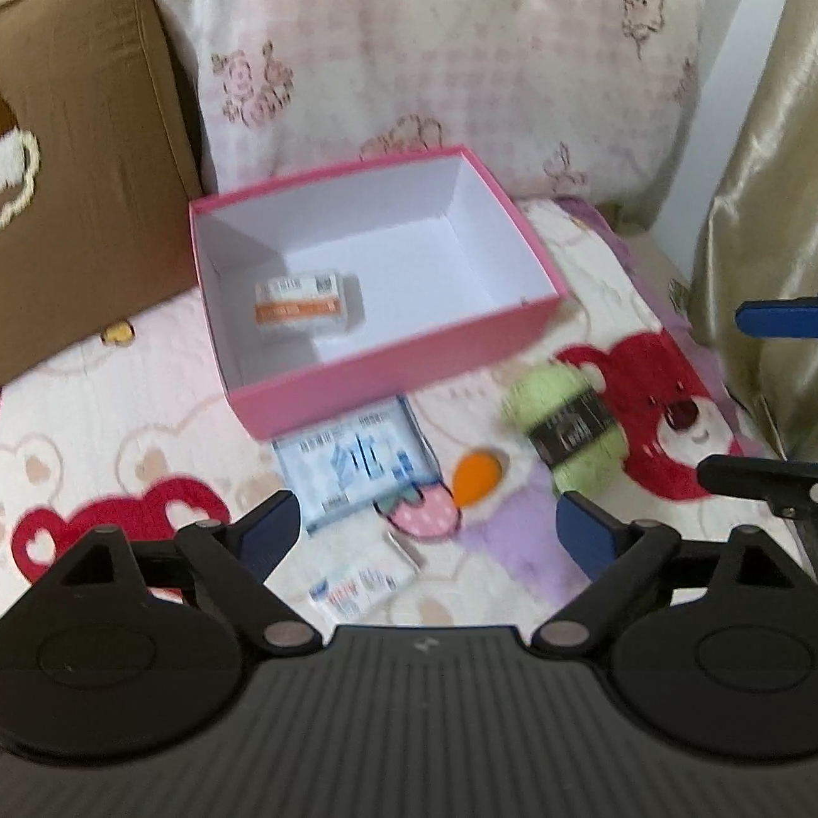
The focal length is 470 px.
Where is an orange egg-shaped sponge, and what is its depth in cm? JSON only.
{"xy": [480, 470], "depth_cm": 38.7}
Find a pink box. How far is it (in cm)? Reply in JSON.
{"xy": [452, 282], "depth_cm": 49.8}
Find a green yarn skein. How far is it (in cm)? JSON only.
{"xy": [553, 384], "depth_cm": 38.8}
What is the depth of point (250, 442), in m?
0.402
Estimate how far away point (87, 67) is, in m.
0.229
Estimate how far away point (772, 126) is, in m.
0.457
